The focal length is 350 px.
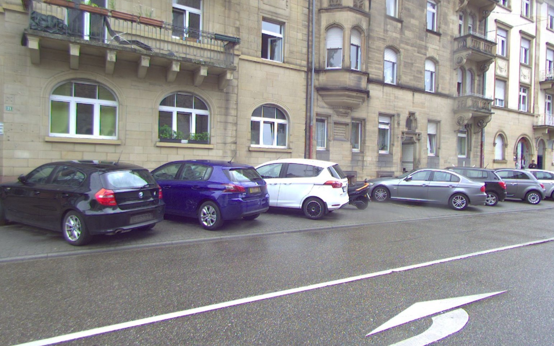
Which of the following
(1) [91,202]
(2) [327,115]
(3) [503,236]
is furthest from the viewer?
(2) [327,115]

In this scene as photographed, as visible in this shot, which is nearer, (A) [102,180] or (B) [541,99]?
(A) [102,180]

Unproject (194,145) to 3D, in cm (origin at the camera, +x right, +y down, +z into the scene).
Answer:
(-316, -103, 1353)

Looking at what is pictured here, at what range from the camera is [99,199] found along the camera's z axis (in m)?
6.21

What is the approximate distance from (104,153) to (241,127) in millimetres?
5371

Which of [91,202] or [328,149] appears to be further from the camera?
[328,149]

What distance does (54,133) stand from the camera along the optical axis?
11.4 meters

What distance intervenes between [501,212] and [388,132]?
8673mm

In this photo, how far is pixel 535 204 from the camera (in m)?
15.0

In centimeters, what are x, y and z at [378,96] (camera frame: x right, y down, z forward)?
(557, -402, 1910)

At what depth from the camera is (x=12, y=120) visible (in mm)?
10657

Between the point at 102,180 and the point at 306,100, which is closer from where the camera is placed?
the point at 102,180

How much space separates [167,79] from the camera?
12.9 m

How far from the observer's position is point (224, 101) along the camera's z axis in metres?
14.1

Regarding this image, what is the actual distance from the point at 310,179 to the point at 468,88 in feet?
64.0

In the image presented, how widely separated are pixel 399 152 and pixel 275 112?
9505mm

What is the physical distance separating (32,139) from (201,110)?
5585 mm

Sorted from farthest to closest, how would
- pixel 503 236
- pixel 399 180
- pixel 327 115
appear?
pixel 327 115 → pixel 399 180 → pixel 503 236

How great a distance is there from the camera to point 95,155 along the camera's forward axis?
38.9 feet

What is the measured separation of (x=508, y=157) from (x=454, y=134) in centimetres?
720

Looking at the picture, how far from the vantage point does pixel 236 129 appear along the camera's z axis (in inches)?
585

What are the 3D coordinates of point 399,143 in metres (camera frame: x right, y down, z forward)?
(7.69, -1.78, 21.89)

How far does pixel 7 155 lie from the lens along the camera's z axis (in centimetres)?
1065
